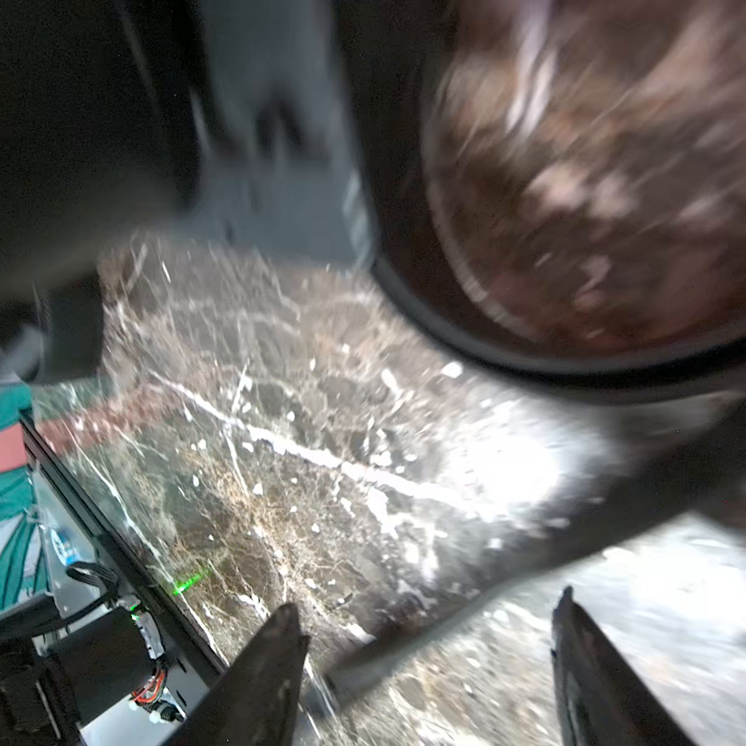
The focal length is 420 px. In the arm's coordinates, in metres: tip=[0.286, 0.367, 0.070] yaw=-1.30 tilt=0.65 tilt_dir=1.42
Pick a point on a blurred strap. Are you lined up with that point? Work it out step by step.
Blurred strap: pixel (477, 601)
Where the gripper would land if lowered vertically: (521, 514)
Offset right in the image ~ -0.015 m
Offset up in the image ~ -0.038 m
Image right, in the arm's axes = (cos(yaw), sin(yaw)) = (cos(-1.30), sin(-1.30)) = (0.267, -0.964)
Image up, in the arm's axes = (-sin(yaw), cos(yaw)) = (0.964, 0.267)
Move = offset right * image right + offset up * image up = -0.015 * (0.267, -0.964) + (-0.038) * (0.964, 0.267) = (-0.041, 0.004) m
Goal = tip + move = (0.286, 0.367) + (-0.041, 0.004) = (0.245, 0.371) m
Distance to move = sqrt((-0.041)**2 + 0.004**2) = 0.041 m
Lined up (within 0.02 m)? 0.041 >= 0.02, so no
